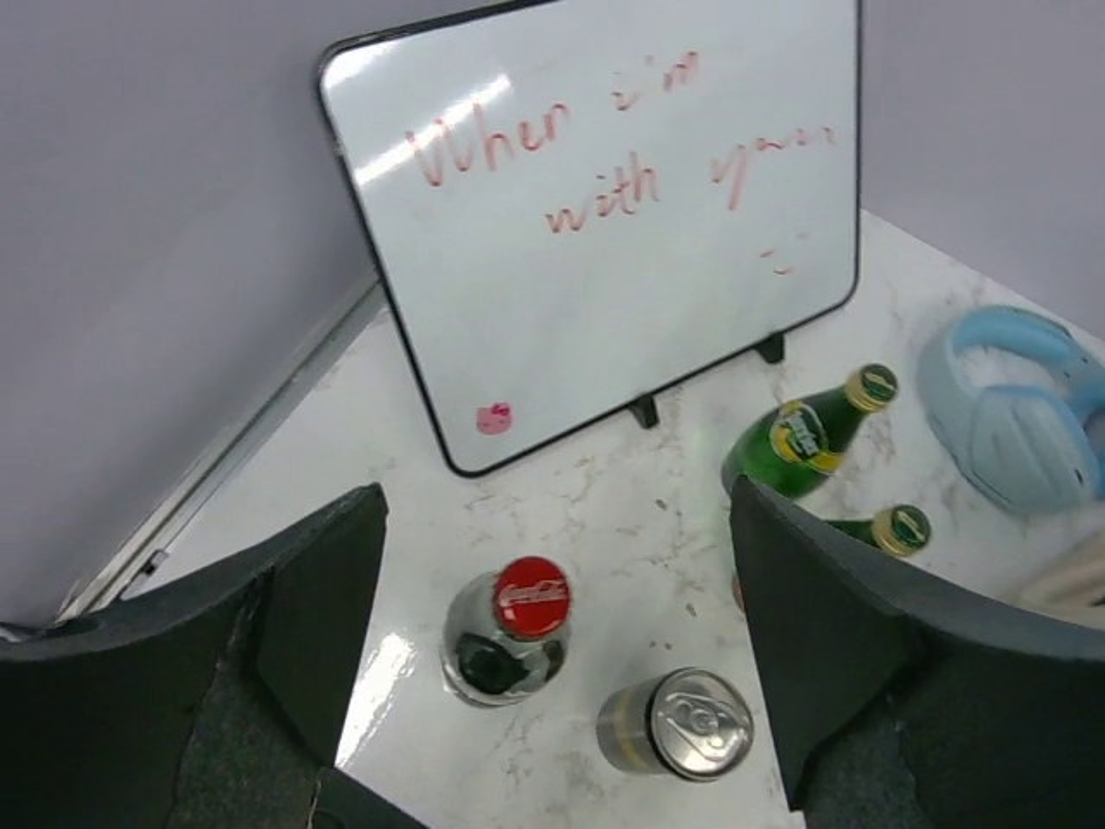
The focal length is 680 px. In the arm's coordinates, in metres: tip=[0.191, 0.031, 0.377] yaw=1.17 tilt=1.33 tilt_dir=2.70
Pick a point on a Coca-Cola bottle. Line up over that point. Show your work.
Coca-Cola bottle: pixel (520, 596)
Spot straight below the gripper: (514, 582)
Gap right in the picture ≈ 0.002 m
Gap up in the picture ≈ -0.005 m
Picture right, in the arm's axes = (cos(yaw), sin(yaw)) = (cos(1.17), sin(1.17)) = (0.390, 0.921)
Picture up, in the arm's axes = (-sin(yaw), cos(yaw)) = (-0.921, 0.390)
Move = gap right · picture right + gap up · picture up = 0.002 · (0.390, 0.921) + (-0.005) · (-0.921, 0.390) = (0.005, 0.000) m
Target = tip + move = (0.191, 0.031) + (0.005, 0.000) = (0.196, 0.031) m
Distance to move = √(0.005² + 0.000²) = 0.005 m
Lined up to begin with (within 0.02 m)? 0.005 < 0.02, so yes
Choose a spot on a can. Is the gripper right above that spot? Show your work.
Can: pixel (681, 724)
Spot straight below the gripper: (514, 582)
Gap right in the picture ≈ 0.101 m
Gap up in the picture ≈ -0.042 m
Picture right, in the arm's axes = (cos(yaw), sin(yaw)) = (cos(1.17), sin(1.17)) = (0.390, 0.921)
Picture up, in the arm's axes = (-sin(yaw), cos(yaw)) = (-0.921, 0.390)
Move = gap right · picture right + gap up · picture up = 0.101 · (0.390, 0.921) + (-0.042) · (-0.921, 0.390) = (0.078, 0.077) m
Target = tip + move = (0.191, 0.031) + (0.078, 0.077) = (0.269, 0.108) m
Distance to move = √(0.078² + 0.077²) = 0.110 m
Lined up (within 0.02 m)? 0.110 ≥ 0.02, so no
